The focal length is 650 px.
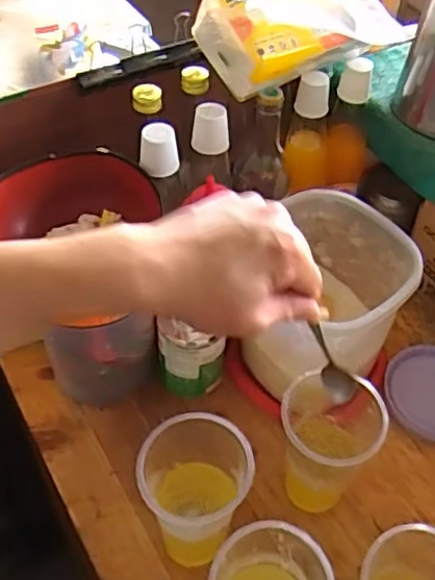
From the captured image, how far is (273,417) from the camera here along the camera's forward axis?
728mm

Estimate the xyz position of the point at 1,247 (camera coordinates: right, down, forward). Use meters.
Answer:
(-0.125, -0.026, 0.389)

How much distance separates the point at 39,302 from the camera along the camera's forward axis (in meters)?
0.380

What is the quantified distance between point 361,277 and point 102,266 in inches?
17.10

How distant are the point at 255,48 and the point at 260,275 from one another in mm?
322

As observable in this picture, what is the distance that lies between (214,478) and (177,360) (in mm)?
134

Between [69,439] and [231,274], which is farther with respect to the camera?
[69,439]

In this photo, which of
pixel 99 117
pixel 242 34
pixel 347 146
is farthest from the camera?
pixel 347 146

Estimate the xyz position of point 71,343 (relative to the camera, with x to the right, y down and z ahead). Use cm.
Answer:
(-13.9, 4.9, 64.7)

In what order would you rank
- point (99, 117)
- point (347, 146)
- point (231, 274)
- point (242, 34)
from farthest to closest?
point (347, 146) → point (99, 117) → point (242, 34) → point (231, 274)

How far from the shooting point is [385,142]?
748 millimetres

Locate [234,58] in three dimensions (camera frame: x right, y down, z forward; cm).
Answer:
(1.7, -23.4, 63.5)

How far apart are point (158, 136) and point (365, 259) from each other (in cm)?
26.9

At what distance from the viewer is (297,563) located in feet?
1.756

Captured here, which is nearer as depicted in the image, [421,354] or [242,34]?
[242,34]

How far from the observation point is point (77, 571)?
139.6 cm

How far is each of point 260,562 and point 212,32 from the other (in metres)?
0.489

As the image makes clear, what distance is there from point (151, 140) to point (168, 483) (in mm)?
312

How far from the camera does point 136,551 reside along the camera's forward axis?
648 mm

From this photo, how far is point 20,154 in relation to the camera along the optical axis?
68.6cm

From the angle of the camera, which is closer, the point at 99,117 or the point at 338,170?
the point at 99,117

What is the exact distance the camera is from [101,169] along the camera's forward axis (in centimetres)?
63.3

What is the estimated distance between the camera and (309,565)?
52.4 cm
